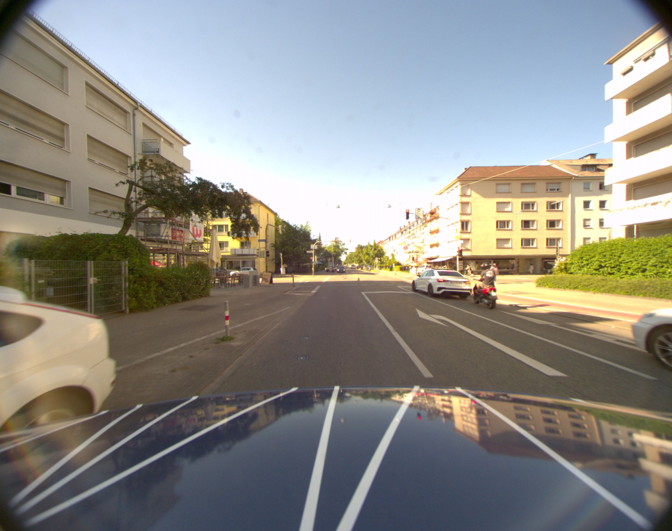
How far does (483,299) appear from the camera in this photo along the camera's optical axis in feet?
28.5

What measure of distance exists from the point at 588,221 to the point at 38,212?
5681 centimetres

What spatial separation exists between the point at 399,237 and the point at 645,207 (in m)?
65.8

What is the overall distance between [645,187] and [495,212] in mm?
21427

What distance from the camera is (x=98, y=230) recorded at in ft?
42.8

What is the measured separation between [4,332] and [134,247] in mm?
7557

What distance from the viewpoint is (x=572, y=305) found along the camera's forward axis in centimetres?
916

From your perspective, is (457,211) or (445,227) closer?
(457,211)

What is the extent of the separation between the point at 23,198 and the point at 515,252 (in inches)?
1920

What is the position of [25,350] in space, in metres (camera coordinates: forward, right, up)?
(1.66, -2.19, -0.58)

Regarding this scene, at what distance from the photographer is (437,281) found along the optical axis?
11070mm

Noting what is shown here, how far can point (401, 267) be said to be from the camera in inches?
1931

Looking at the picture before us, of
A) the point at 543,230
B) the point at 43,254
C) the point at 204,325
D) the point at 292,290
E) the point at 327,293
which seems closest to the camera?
the point at 204,325

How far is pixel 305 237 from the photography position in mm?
44132

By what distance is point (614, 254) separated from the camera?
12.5 meters

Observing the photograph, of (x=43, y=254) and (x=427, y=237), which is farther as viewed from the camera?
(x=427, y=237)

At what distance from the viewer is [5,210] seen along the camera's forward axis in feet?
31.0

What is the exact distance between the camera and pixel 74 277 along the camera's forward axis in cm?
736

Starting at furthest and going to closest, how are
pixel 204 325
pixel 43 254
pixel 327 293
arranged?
1. pixel 327 293
2. pixel 43 254
3. pixel 204 325

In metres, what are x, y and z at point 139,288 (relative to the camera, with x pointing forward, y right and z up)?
(7.34, -6.17, -0.65)

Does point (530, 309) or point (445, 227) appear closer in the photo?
point (530, 309)

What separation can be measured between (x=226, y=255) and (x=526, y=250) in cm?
4686

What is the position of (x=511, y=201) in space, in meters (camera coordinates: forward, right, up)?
(35.42, 26.22, 9.97)
